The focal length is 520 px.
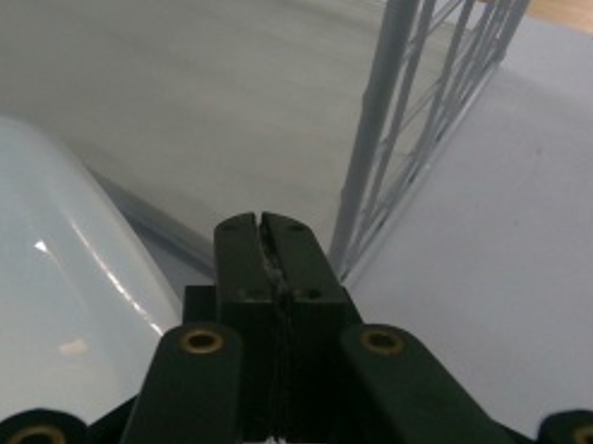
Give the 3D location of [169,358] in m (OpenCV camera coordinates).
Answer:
(-0.017, 0.018, 0.066)

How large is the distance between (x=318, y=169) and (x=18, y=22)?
15.7 cm

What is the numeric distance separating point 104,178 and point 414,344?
0.446 ft

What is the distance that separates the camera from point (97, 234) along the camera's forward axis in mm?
171

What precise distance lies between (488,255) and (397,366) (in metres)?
0.13

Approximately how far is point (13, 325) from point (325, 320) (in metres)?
0.12

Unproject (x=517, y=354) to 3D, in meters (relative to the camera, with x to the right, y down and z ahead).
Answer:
(0.065, 0.040, 0.167)

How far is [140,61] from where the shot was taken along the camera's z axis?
0.21 meters

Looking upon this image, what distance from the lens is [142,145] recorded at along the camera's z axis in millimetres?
184

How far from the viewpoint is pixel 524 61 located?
252 mm

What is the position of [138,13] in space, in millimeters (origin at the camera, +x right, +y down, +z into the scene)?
(-73, -96, 232)

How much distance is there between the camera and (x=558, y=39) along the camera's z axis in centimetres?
26.4

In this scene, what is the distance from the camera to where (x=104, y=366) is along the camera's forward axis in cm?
15.1

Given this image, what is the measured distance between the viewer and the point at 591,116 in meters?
0.23

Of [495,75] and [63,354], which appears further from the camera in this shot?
[495,75]

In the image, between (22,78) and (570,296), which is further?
(22,78)

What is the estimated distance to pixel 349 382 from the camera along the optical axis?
70mm

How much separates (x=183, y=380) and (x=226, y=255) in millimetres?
32

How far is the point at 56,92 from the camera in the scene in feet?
0.65

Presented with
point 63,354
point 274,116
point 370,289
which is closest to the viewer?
point 63,354

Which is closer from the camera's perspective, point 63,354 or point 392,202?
point 63,354

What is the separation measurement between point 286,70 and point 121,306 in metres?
0.12

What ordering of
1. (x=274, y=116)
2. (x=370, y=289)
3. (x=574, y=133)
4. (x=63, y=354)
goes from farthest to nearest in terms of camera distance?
1. (x=574, y=133)
2. (x=274, y=116)
3. (x=370, y=289)
4. (x=63, y=354)
